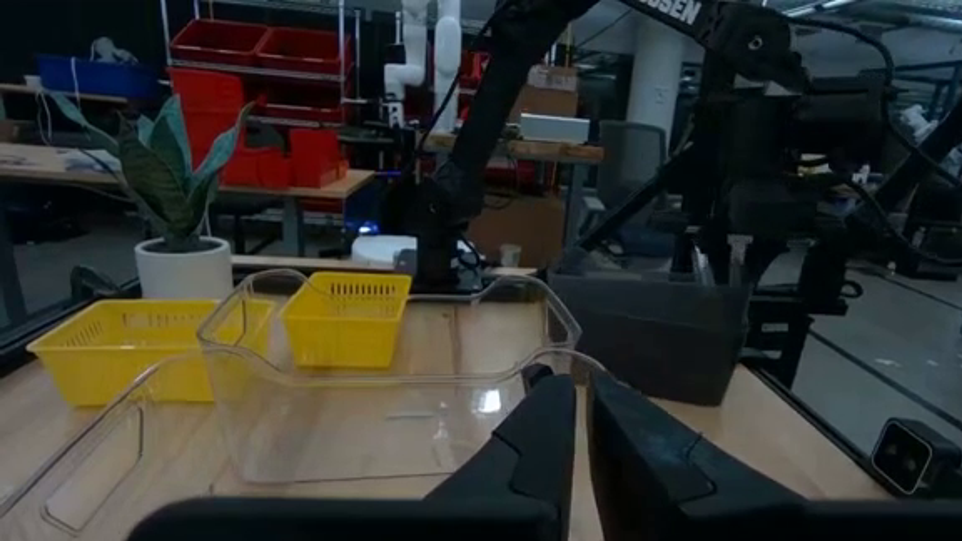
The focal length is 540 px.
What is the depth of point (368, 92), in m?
3.574
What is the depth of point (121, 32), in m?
3.562
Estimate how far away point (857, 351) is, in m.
3.176
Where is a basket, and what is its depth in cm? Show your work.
Location: (351, 319)
Endpoints: (282, 318), (399, 321)
Span in the image = sqrt((399 - 282)^2 + (321 - 318)^2) = 117 px
Actual span: about 11.2 cm
Distance = focal length * actual span / span in the image = 540 * 11.2 / 117 = 51.7 cm
